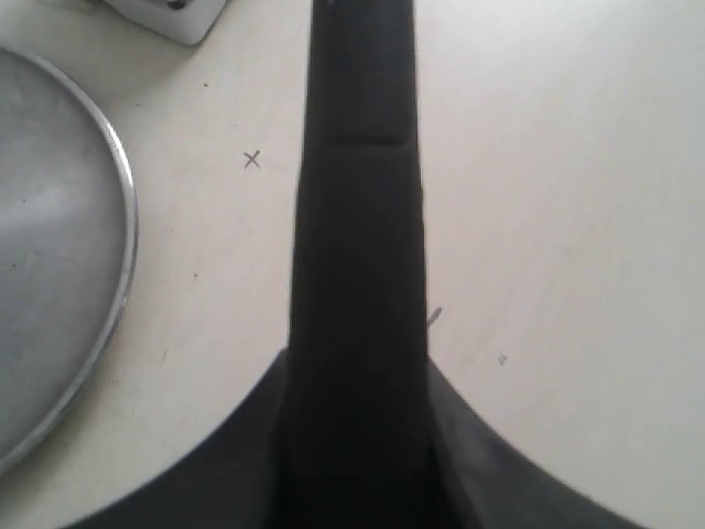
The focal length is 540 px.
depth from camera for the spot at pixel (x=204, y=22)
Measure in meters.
0.25 m
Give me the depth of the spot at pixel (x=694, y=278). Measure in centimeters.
23 cm
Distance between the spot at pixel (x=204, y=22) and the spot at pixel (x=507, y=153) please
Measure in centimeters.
15 cm
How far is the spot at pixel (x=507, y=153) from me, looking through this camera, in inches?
10 in
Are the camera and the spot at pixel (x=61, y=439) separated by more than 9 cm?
yes
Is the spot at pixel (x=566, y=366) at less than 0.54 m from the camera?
yes
